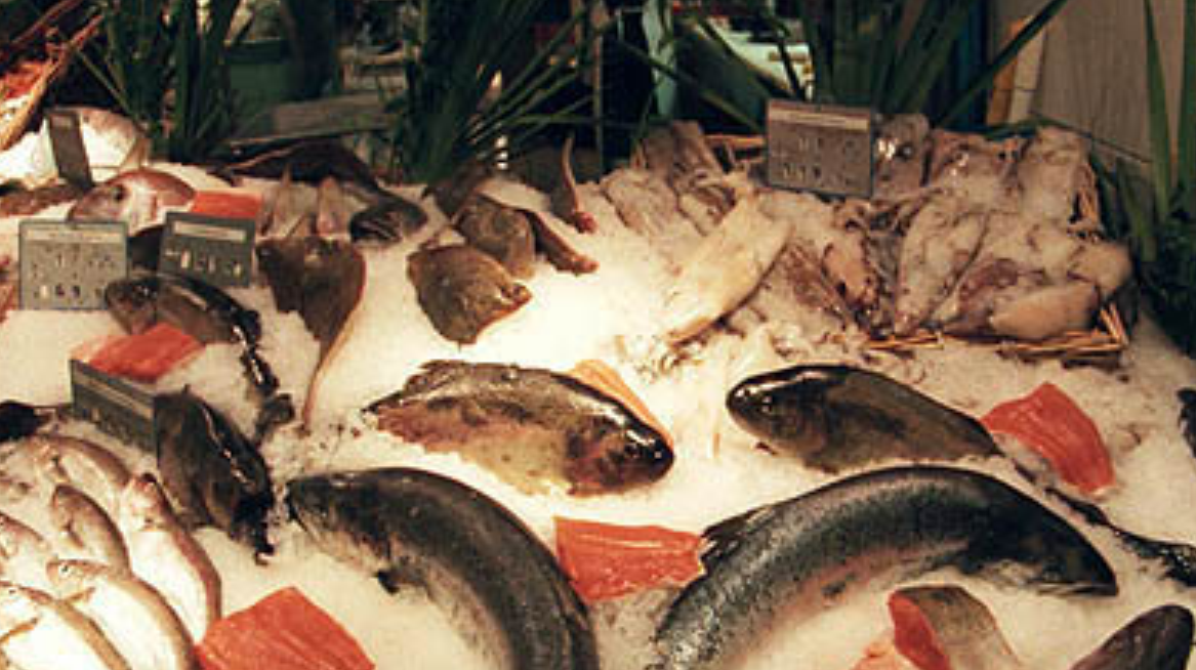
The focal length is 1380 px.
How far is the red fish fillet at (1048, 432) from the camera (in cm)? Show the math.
Opposite edges: (996, 404), (1114, 482)
Physical span ≈ 20.5 cm
Span in the image = √((1114 - 996)² + (482 - 404)²) = 141 px
Distance = focal length × physical span / span in the image = 1380 × 20.5 / 141 = 200.6 cm
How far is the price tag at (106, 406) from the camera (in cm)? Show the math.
Opposite edges: (70, 360), (151, 452)
Physical span ≈ 19.1 cm
Span in the image = √((151 - 70)² + (452 - 360)²) = 123 px
Distance = focal length × physical span / span in the image = 1380 × 19.1 / 123 = 214.3 cm
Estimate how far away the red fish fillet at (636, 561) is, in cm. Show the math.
Opposite edges: (555, 555), (701, 567)
Physical span ≈ 19.0 cm
Span in the image = √((701 - 555)² + (567 - 555)²) = 146 px
Distance = focal length × physical span / span in the image = 1380 × 19.0 / 146 = 179.6 cm
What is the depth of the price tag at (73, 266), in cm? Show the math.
Opposite edges: (14, 266), (132, 266)
Physical span ≈ 21.5 cm
Span in the image = 132 - 14 = 118 px
Distance = focal length × physical span / span in the image = 1380 × 21.5 / 118 = 251.4 cm
